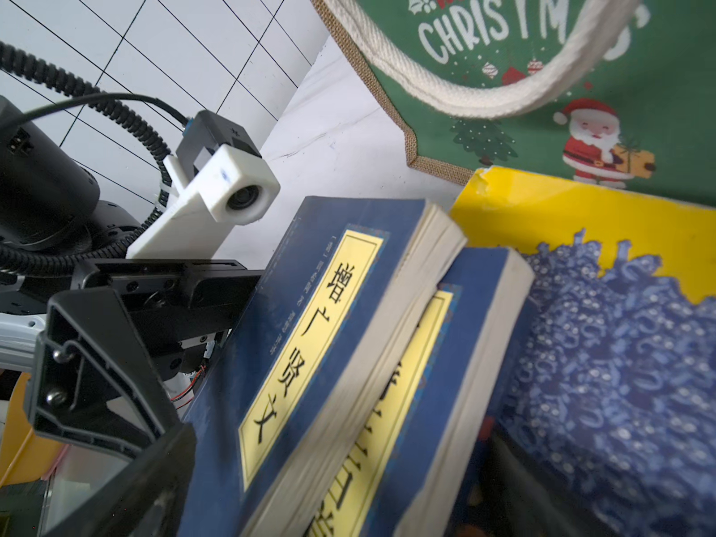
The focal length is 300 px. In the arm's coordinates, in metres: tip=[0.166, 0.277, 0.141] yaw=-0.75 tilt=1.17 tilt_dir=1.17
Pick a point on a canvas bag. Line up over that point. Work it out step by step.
Canvas bag: pixel (684, 69)
Where the gripper would land: (336, 439)
Offset right in the picture ≈ 0.130 m
Offset up in the picture ≈ 0.105 m
Picture right, in the arm's axes = (cos(yaw), sin(yaw)) = (cos(-0.75), sin(-0.75)) = (0.732, -0.682)
Picture up, in the arm's axes = (-sin(yaw), cos(yaw)) = (0.682, 0.732)
Move = offset right × picture right + offset up × picture up = 0.130 × (0.732, -0.682) + 0.105 × (0.682, 0.732) = (0.167, -0.012) m
Goal = tip + move = (0.166, 0.277) + (0.167, -0.012) = (0.333, 0.265) m
Distance to move = √(0.167² + (-0.012)²) = 0.167 m
Already lined up (within 0.02 m)? 0.167 ≥ 0.02, so no
